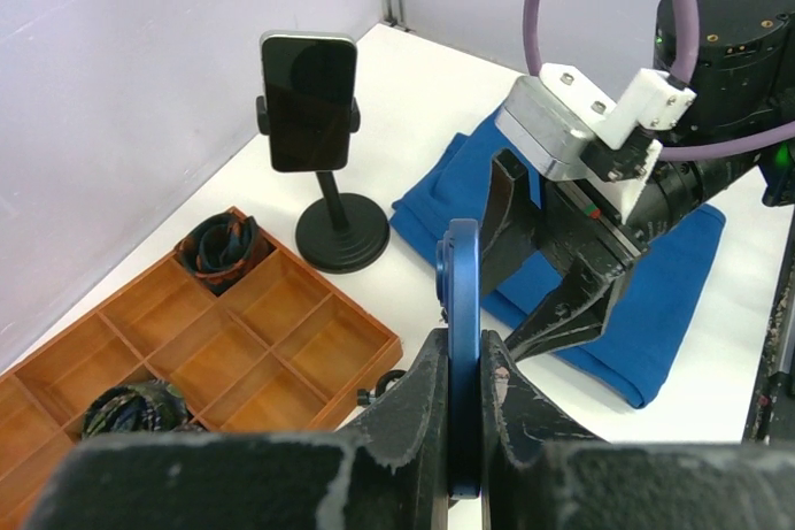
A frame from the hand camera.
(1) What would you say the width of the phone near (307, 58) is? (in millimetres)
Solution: 68 millimetres
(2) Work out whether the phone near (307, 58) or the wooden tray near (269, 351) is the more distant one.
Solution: the wooden tray
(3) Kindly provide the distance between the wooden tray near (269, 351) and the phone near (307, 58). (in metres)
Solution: 0.27 metres
